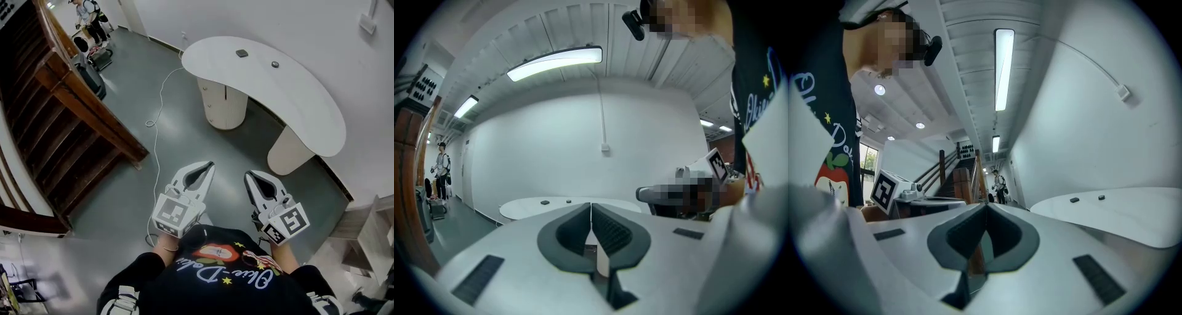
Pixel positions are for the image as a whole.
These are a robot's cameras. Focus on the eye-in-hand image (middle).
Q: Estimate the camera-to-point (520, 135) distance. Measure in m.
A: 1.2 meters.
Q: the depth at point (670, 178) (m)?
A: 1.0 meters.
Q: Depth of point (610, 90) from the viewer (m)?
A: 1.2 meters.
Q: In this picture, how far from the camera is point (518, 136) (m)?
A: 1.2 meters.
